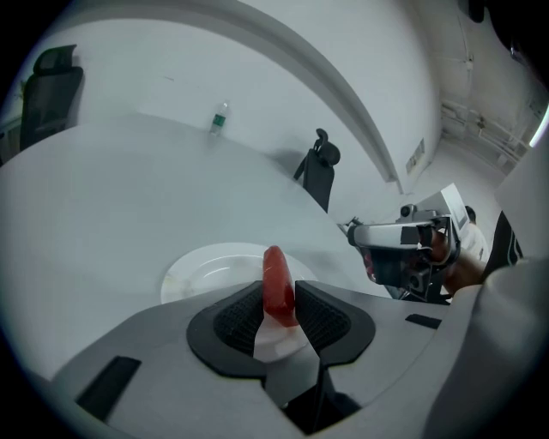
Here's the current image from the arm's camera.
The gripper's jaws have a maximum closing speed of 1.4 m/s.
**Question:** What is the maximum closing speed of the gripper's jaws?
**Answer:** The maximum closing speed of the gripper's jaws is 1.4 m/s.

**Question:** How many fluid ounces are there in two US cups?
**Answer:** There are 16 US fluid ounces in two US cups.

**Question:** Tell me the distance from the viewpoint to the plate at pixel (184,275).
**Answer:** approximately 9.7 cm

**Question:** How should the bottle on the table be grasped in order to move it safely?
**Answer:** Gently around its body, keeping it upright.

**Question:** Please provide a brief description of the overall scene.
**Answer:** A gripper holds an elongated reddish object above a white tabletop. Other things, including dark chairs, stand around the table in a room with pale walls. At the right, a hand is holding another mechanical device.

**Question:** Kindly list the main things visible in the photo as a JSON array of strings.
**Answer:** ["white table", "white plate", "elongated reddish object", "gripper jaws", "bottle", "black chairs", "handheld mechanical device"]

